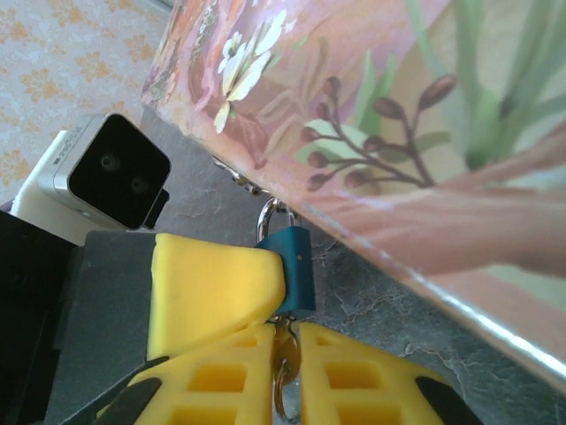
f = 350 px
(1) Along the approach vector, what's the offset from the TCP to the padlock at (295, 266) in metres?
Solution: ~0.014 metres
(2) What is the distance that the fingertips are from the brass key at (285, 348) in metres?
Solution: ~0.007 metres
(3) how far is the padlock at (295, 266) off the gripper centerline, left or right in metres?
Solution: 0.002 metres to the right
